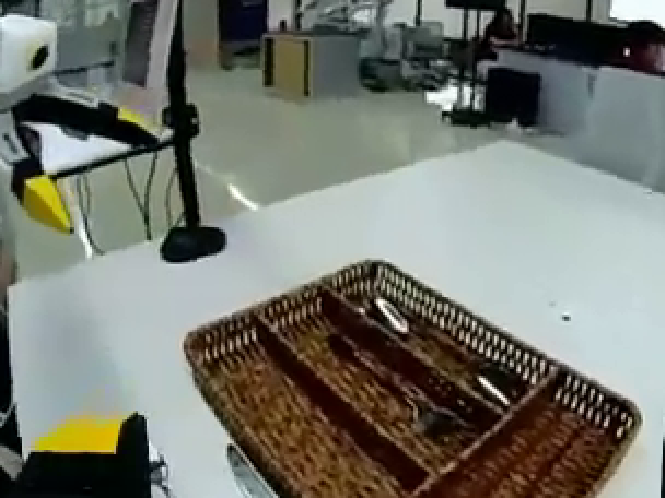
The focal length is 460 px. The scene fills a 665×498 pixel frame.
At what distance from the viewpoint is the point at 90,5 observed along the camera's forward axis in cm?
479.4

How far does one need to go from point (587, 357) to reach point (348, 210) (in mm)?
456

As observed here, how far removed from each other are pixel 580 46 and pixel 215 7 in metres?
4.485

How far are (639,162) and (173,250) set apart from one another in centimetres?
103.7

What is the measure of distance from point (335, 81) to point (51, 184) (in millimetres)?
5022

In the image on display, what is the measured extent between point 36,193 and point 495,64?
4.650 metres

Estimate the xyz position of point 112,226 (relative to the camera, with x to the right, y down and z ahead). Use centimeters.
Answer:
(-127.9, -11.8, 246.8)

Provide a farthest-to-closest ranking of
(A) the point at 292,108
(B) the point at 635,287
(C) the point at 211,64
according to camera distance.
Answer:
(C) the point at 211,64 > (A) the point at 292,108 > (B) the point at 635,287

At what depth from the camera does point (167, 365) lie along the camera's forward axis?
46.3 centimetres

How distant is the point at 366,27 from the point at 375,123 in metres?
1.732

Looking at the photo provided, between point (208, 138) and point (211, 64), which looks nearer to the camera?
point (208, 138)

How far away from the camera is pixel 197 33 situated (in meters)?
5.435

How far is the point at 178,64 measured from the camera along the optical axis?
2.551 ft

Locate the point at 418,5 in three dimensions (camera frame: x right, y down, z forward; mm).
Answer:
(1000, -3018, 5088)

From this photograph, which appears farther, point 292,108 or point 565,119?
point 292,108

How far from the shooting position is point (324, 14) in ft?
16.900

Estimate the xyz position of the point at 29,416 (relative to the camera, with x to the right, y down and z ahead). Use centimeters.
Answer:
(-31.9, 17.4, 38.1)

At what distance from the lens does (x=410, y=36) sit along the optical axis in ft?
16.624

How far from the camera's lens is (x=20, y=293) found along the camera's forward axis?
0.565 meters

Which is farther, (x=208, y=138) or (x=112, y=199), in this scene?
(x=208, y=138)

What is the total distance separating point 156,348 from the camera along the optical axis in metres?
0.486

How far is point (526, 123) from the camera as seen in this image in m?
4.092

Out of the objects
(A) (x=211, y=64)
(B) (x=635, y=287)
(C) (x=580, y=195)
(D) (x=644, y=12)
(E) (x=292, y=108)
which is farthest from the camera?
(A) (x=211, y=64)
